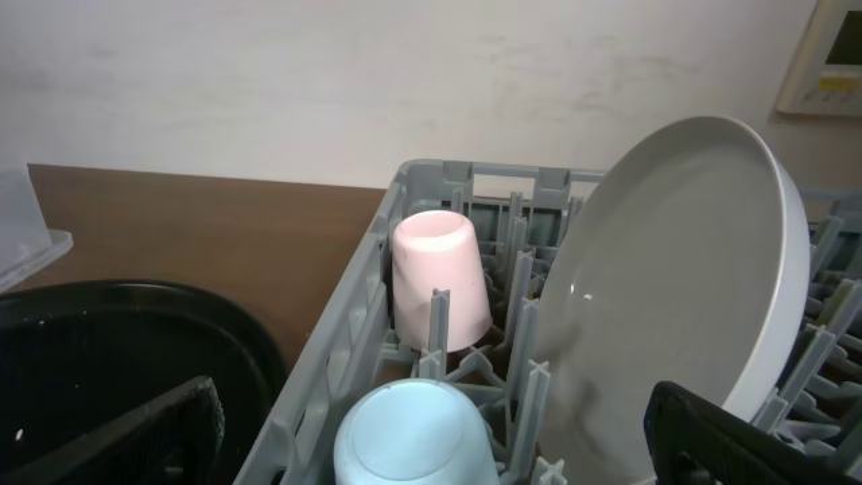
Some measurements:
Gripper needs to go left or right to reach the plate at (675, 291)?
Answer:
Right, judging by the image.
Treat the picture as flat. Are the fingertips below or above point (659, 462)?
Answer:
The fingertips appear above point (659, 462) in the picture.
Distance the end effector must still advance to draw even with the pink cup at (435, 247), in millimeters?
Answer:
Around 189 mm to go.
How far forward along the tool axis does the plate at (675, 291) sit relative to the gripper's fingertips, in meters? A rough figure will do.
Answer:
0.11 m forward.
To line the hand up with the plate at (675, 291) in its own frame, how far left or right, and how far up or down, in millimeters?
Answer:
It's 120 mm right and 39 mm down.
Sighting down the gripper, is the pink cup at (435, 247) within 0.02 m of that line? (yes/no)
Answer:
No
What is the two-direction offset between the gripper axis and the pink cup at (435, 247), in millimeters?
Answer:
Shift 4 mm right and 52 mm down.
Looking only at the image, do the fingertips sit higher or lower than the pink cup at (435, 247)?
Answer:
The fingertips are lower in the image.
